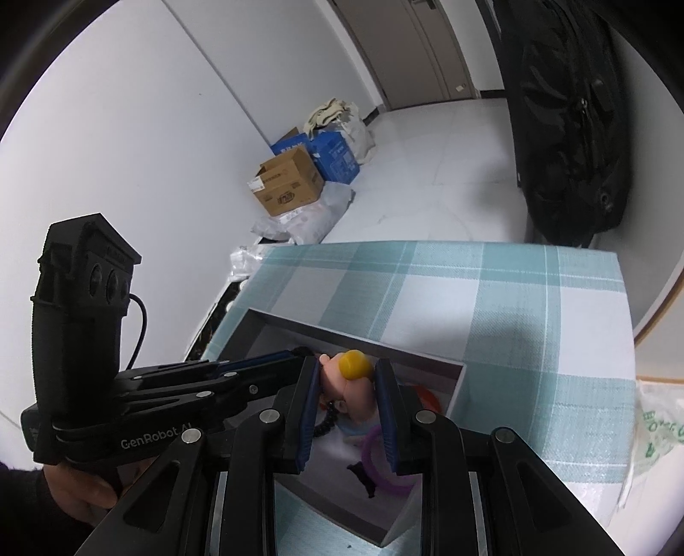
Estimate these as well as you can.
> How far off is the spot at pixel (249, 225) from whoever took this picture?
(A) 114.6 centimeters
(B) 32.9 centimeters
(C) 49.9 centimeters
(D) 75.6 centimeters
A
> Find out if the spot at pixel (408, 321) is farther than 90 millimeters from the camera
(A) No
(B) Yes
B
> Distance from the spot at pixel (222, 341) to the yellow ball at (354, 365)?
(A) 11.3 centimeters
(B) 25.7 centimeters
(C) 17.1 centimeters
B
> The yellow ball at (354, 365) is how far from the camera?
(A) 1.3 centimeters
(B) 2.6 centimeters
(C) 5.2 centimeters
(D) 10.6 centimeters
D
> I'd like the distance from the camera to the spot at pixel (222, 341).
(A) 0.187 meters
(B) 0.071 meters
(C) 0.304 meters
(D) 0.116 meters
C
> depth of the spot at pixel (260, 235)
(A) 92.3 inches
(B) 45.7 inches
B
